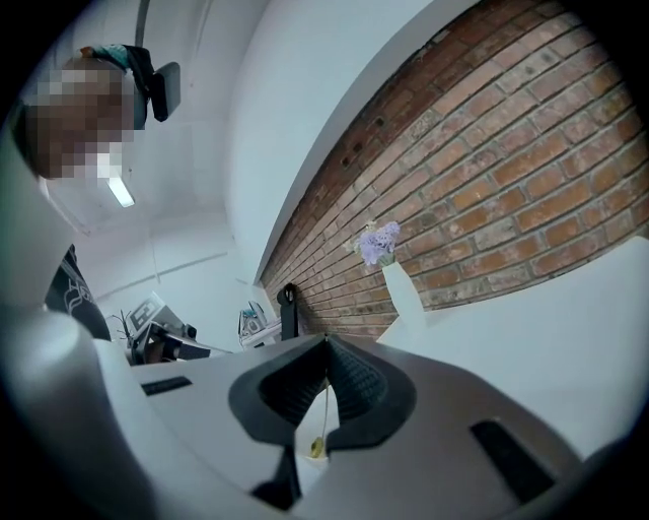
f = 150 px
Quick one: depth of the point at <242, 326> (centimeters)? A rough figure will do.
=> approximately 164 centimeters
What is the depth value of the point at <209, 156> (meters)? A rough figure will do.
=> approximately 1.61 meters
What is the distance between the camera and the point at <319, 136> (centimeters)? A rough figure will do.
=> approximately 43 centimeters
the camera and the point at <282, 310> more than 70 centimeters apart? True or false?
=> true
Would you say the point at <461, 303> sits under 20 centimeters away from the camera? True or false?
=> false
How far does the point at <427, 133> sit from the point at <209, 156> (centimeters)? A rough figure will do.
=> approximately 257 centimeters
